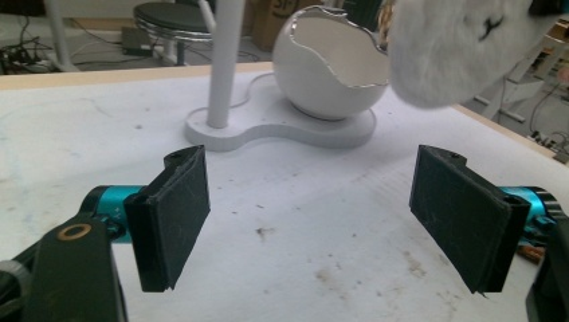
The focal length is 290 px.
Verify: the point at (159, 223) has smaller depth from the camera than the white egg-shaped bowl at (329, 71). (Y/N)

Y.

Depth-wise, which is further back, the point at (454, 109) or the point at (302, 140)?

The point at (454, 109).

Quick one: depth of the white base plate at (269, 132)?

About 30.5cm.

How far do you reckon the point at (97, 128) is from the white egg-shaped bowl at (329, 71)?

About 21.4cm.

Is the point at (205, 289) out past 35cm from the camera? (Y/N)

N.

